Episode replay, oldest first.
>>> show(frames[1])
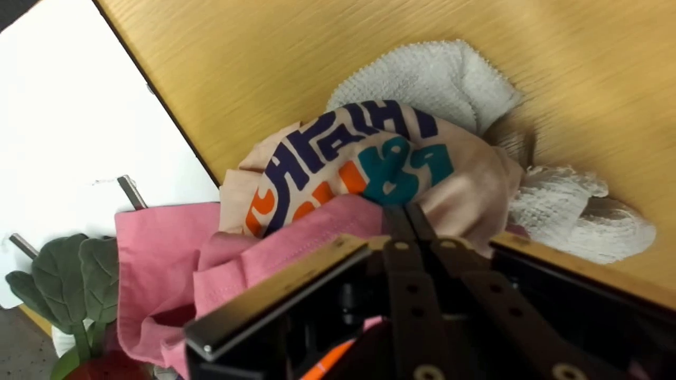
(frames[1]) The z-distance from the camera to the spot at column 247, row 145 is 31.7 cm.
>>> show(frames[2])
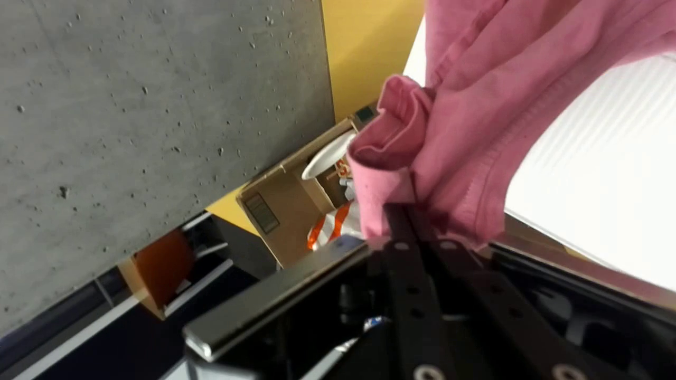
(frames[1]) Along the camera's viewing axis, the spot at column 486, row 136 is 29.1 cm out.
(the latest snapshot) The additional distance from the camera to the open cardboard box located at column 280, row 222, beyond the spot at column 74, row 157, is 31.8 cm.
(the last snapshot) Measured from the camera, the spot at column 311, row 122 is 85.3 cm away.
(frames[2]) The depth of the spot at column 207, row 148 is 66.4 cm.
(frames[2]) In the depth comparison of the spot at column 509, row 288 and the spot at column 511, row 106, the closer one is the spot at column 509, row 288.
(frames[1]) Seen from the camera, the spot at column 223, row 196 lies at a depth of 29.0 cm.
